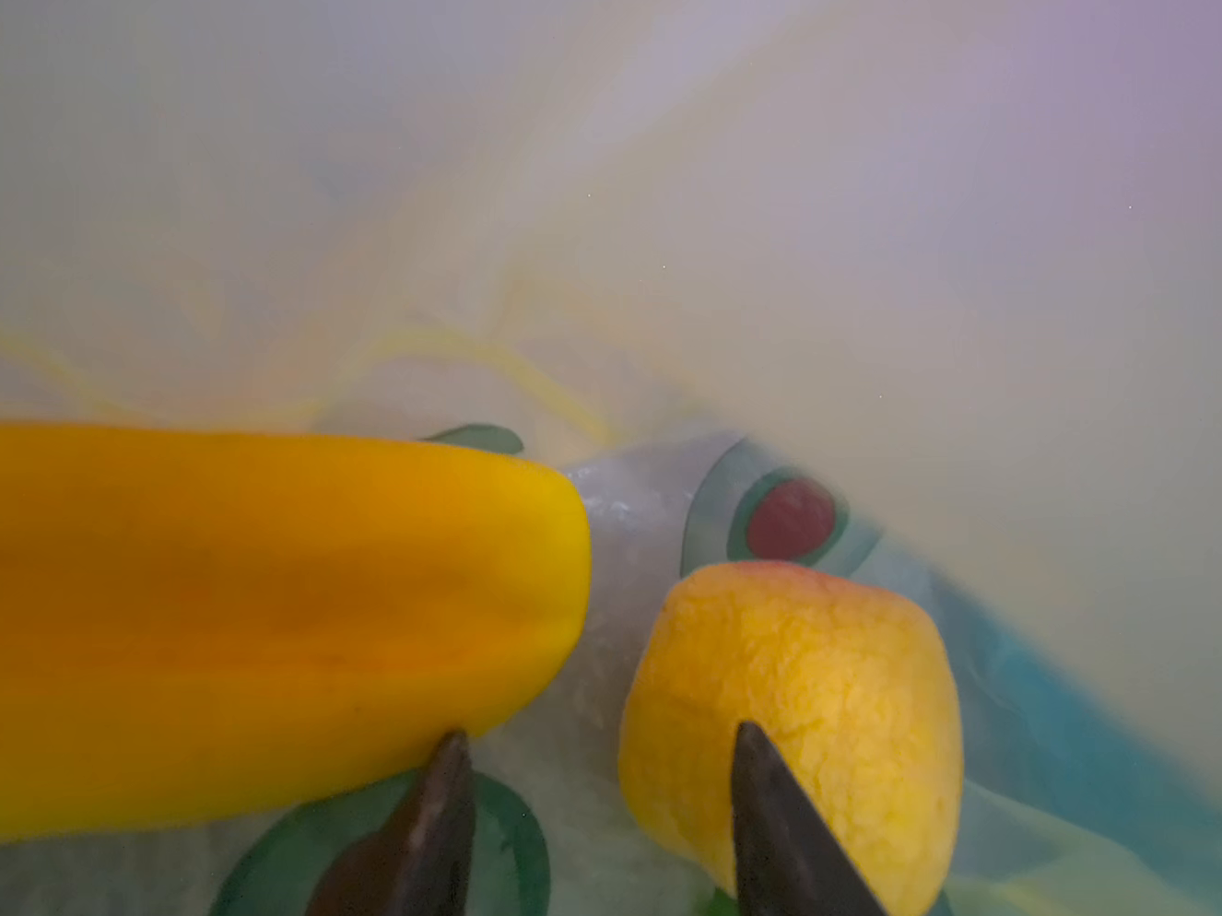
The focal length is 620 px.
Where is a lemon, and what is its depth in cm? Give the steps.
Position in the image: (790, 690)
Edge pixels: (627, 699), (962, 770)
Span in the image = √((962 − 627)² + (770 − 699)²) = 342 px
Actual span ≈ 5.9 cm
Depth = focal length × actual span ÷ span in the image = 620 × 5.9 ÷ 342 = 10.7 cm
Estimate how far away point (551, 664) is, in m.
0.117
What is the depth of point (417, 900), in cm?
6.6
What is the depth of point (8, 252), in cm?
12.1
